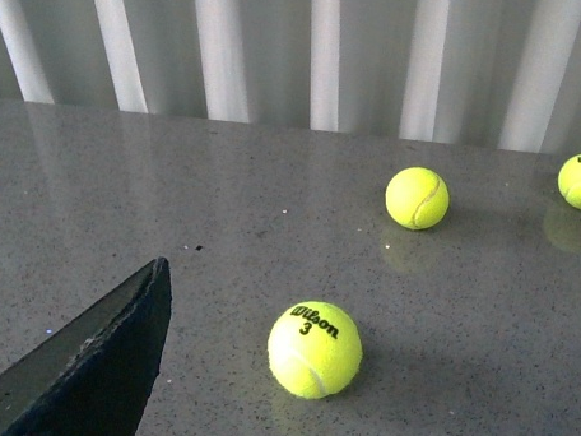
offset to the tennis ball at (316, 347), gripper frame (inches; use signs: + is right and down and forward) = (-1, 8, 6)
